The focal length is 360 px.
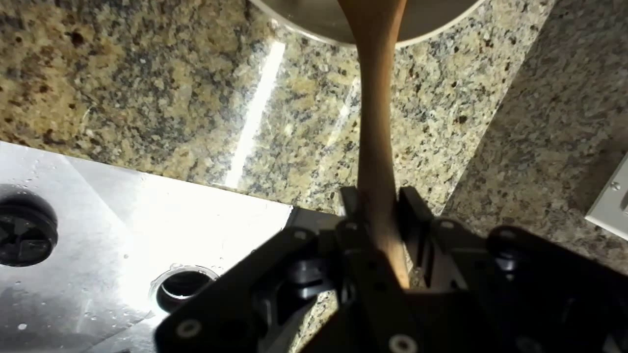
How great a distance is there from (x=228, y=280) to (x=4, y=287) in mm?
560

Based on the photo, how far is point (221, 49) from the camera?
0.31 m

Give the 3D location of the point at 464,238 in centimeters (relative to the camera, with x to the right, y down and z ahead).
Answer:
(4.9, 2.0, 11.8)

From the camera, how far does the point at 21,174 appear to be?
436 mm

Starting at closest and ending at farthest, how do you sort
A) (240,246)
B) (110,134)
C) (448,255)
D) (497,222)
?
(448,255) < (110,134) < (497,222) < (240,246)

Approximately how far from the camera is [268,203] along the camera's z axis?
21.73 inches

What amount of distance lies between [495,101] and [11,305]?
2.245 feet

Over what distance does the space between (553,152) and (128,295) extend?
1.935 ft

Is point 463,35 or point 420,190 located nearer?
point 463,35

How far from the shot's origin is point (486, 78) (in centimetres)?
40.6

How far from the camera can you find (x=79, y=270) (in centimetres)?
50.4

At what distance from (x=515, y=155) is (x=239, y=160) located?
0.30 m

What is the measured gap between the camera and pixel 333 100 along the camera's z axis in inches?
14.08

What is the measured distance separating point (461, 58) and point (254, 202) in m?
0.34

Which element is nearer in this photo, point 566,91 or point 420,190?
point 566,91

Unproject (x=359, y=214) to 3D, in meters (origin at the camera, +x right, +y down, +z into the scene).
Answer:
(0.017, 0.014, 0.139)

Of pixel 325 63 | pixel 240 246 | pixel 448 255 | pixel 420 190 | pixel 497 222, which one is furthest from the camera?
pixel 240 246

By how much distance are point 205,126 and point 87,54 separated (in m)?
0.10

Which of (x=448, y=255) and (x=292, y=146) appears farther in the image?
(x=292, y=146)

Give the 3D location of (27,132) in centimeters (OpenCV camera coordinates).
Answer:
(-22.9, -3.6, 28.6)

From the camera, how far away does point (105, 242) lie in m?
0.50

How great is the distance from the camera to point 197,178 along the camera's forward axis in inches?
13.57

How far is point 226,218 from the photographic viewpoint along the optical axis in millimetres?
543
